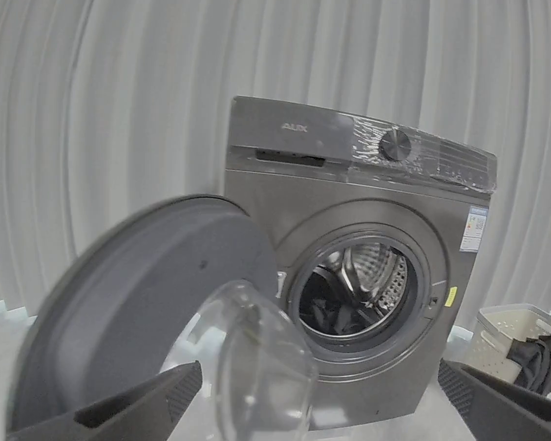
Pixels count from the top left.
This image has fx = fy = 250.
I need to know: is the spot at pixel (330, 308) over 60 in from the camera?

No

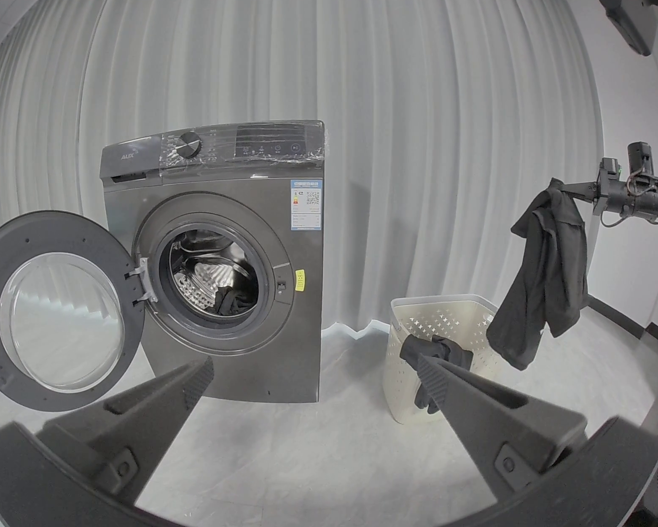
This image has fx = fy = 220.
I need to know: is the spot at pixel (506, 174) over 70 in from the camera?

No

